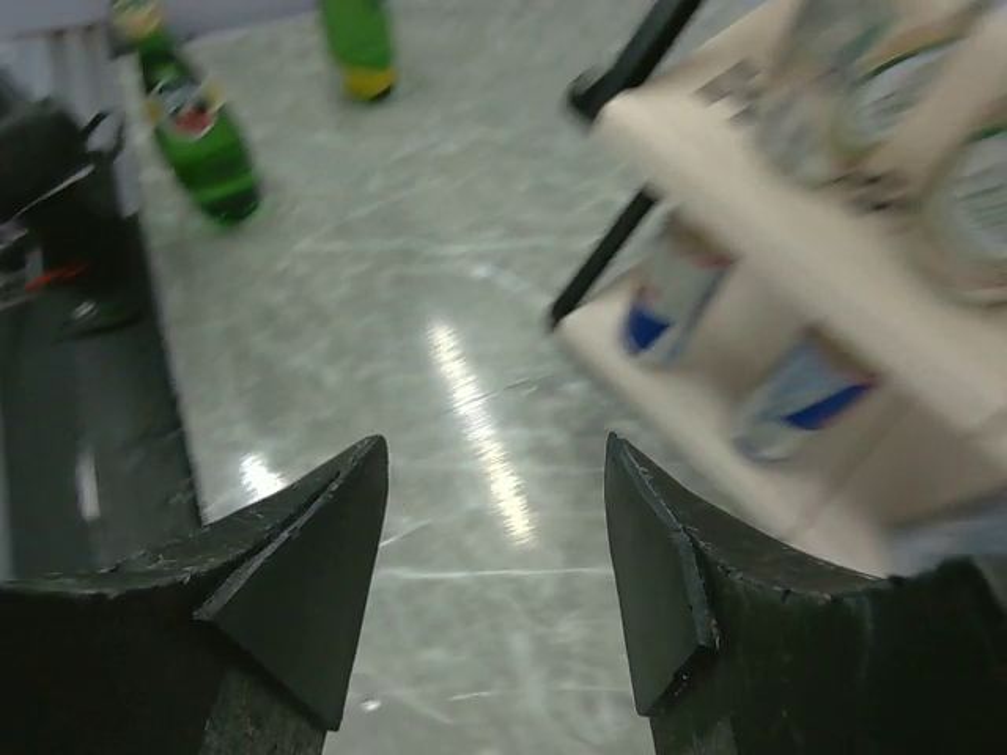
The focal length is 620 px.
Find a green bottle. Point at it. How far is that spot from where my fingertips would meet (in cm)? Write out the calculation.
Where the fingertips would meet: pixel (492, 451), depth ≈ 14.9 cm
Green bottle: pixel (197, 134), depth ≈ 46.7 cm
Forward = object depth - fingertip depth = 46.7 - 14.9 = 31.8 cm
Right of the fingertips ≈ -23.6 cm
Down from the fingertips ≈ -20.1 cm
Straight-line distance = √(forward² + right² + down²) = √(31.8² + (-23.6)² + (-20.1)²) = 44.4 cm
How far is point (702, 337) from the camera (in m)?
0.50
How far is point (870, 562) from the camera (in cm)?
42.3
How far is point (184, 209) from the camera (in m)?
0.56
